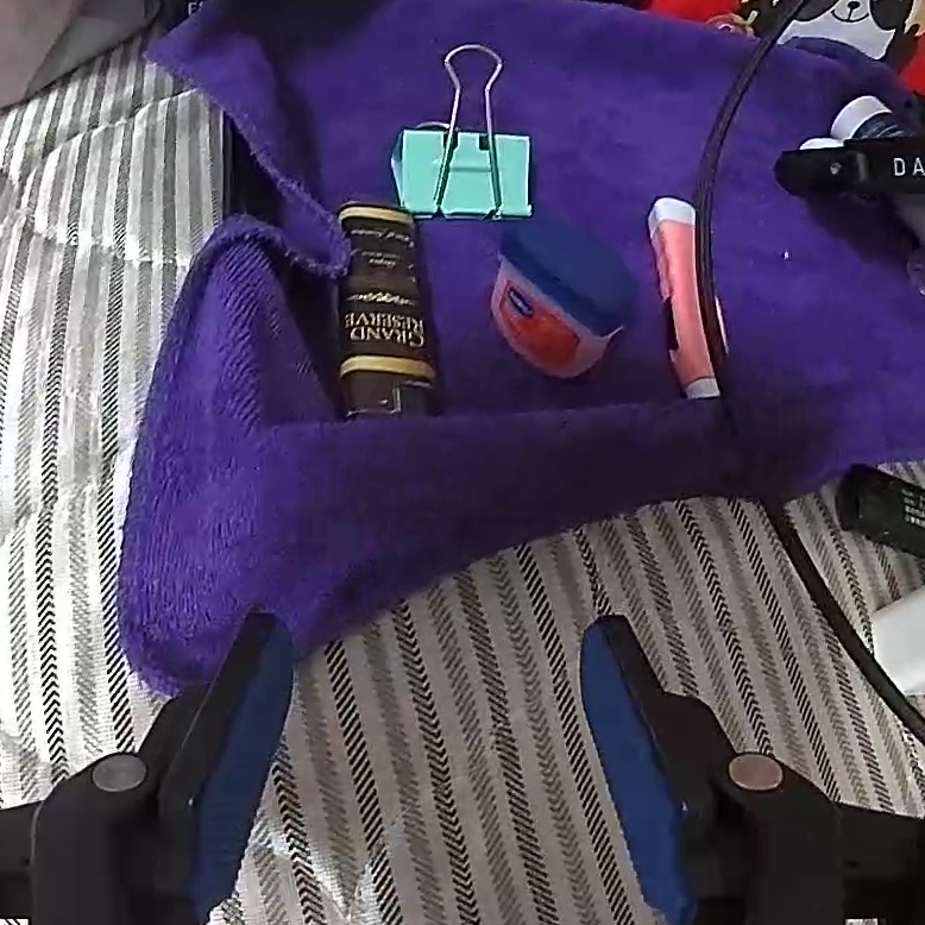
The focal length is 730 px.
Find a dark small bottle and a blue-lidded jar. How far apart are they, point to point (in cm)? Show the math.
Dark small bottle: pixel (384, 318), depth ≈ 18.0 cm
Blue-lidded jar: pixel (562, 300), depth ≈ 17.0 cm
Gap in the image plane ≈ 4.3 cm
Depth gap = 18.0 - 17.0 = 1.0 cm
Straight-line distance = √(gap in the image plane² + depth gap²) = √(4.3² + 1.0²) = 4.4 cm
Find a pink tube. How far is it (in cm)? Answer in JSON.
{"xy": [684, 294], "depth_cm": 20.5}
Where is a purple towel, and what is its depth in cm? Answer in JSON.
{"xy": [568, 478], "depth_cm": 15.4}
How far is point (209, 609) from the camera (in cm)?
13.5
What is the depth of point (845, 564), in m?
0.183
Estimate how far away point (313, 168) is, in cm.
21.8
